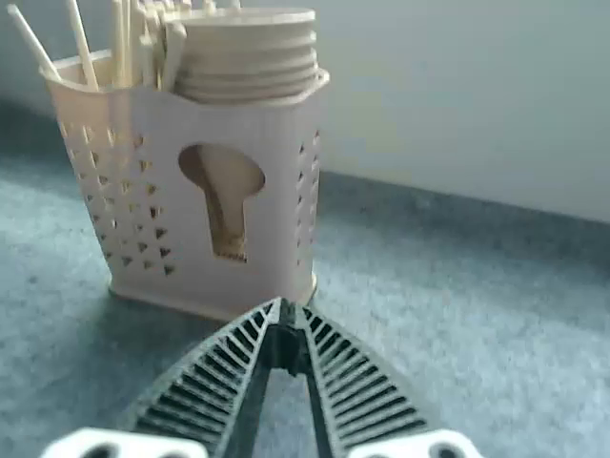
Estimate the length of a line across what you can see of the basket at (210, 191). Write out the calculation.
Real size: about 14.0 cm
Opposite edges: (79, 185), (316, 197)
Apparent size = sqrt((316 - 79)^2 + (197 - 185)^2) = 237 px
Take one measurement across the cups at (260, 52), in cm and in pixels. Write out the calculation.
Real size: about 6.4 cm
Opposite edges: (182, 59), (315, 48)
Apparent size = sqrt((315 - 182)^2 + (59 - 48)^2) = 133 px
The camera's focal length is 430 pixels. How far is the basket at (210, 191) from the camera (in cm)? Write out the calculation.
Distance = focal length * real size / apparent size = 430 * 14.0 / 237 = 25.4 cm
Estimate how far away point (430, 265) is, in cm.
35.5
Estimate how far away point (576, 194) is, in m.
0.41
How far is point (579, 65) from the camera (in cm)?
36.2
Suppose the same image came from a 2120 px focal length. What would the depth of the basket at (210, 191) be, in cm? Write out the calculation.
Distance = focal length * real size / apparent size = 2120 * 14.0 / 237 = 125.2 cm
